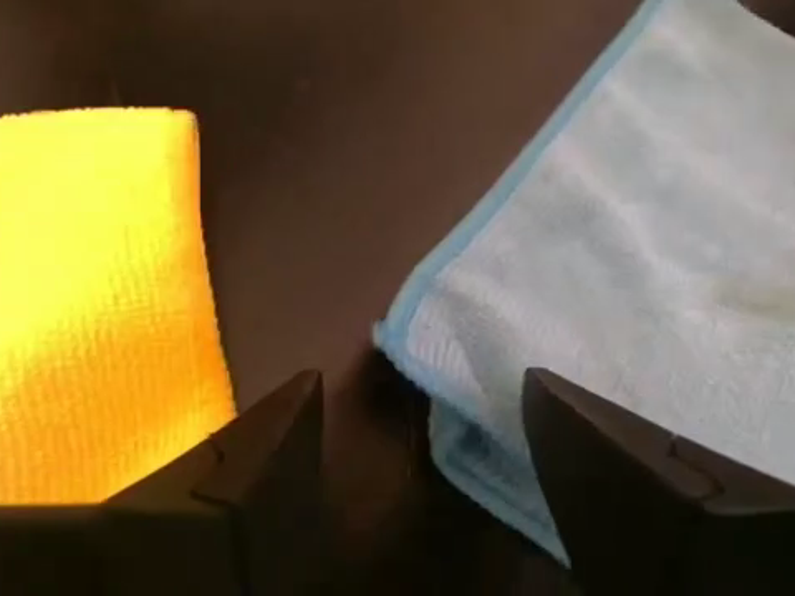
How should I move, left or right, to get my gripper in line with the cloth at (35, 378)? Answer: From what I can see, left.
